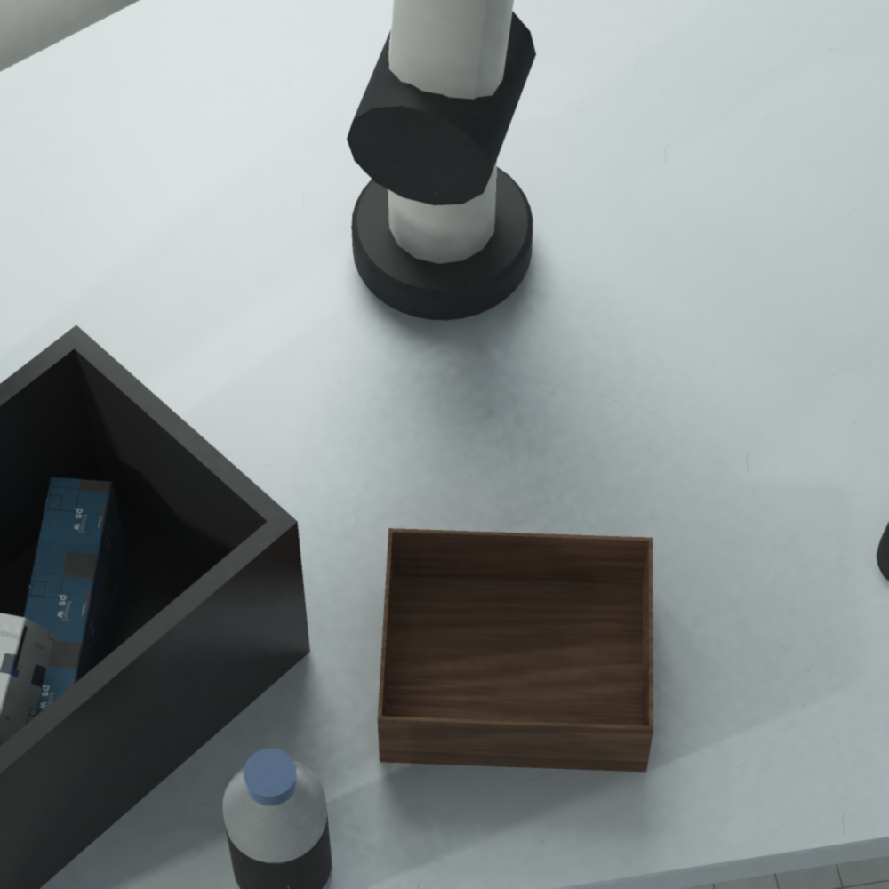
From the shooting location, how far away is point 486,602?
65.06 inches

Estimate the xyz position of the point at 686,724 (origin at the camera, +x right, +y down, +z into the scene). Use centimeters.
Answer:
(15.5, 17.9, 161.0)

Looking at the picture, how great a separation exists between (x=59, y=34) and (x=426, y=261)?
0.392 meters

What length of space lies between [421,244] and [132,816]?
1.460ft

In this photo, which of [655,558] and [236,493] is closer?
[236,493]

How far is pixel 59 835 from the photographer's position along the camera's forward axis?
4.991ft

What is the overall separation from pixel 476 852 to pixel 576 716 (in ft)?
0.367

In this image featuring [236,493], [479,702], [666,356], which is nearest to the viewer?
[236,493]

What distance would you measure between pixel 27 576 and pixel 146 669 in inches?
8.92

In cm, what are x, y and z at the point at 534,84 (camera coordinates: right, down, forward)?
(6.8, -26.9, 188.6)

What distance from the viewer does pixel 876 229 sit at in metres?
1.816

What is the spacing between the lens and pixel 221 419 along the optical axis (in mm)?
1730

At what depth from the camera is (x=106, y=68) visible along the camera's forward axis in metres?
1.894

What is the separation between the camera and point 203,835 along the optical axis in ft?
5.149

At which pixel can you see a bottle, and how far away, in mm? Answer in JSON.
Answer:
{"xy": [277, 825], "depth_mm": 1443}

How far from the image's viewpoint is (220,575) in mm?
1473

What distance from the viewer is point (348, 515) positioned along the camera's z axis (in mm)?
1690
